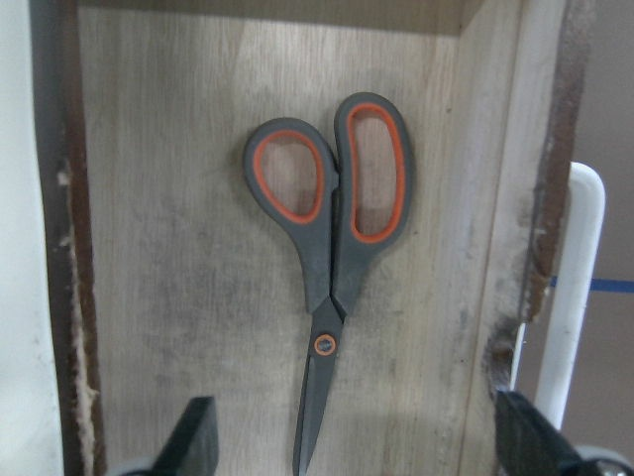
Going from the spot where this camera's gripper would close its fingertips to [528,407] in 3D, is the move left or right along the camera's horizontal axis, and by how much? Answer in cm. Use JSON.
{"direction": "right", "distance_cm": 4.8}

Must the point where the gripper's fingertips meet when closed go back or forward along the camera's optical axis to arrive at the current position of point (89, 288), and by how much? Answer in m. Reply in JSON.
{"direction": "back", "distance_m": 0.018}

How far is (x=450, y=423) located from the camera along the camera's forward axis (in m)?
0.214

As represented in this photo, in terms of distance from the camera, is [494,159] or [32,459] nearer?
[32,459]

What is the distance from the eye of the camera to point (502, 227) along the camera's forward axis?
7.25 inches

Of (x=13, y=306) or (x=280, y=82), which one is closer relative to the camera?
(x=13, y=306)

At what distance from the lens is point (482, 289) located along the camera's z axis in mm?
192

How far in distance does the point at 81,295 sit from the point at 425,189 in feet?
0.508

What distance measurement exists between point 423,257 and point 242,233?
90 mm

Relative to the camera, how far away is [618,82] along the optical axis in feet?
1.091

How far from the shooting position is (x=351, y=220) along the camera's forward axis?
21.8cm

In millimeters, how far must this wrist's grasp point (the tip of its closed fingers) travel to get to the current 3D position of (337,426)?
95

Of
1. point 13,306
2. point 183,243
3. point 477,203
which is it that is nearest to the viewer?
point 13,306

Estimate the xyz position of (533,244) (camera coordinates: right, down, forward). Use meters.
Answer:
(0.078, 0.002, 0.166)

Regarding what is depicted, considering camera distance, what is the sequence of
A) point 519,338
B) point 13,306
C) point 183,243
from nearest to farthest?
point 13,306 → point 519,338 → point 183,243

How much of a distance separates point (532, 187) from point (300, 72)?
0.110m

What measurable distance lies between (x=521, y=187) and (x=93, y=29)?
0.191 m

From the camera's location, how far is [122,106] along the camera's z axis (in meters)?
0.206

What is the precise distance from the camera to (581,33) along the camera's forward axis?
15.7 cm

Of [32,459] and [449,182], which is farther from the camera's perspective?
[449,182]

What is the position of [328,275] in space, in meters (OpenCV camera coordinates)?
(0.005, 0.017, 0.222)

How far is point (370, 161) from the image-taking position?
218 mm

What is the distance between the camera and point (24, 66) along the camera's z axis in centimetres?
12.1

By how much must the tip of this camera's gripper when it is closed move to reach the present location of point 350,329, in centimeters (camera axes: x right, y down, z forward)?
(0.4, -1.2, 7.4)

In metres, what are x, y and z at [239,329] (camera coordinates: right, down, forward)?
(-0.040, 0.045, 0.230)

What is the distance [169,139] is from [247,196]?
43mm

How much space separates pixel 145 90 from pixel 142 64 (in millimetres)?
11
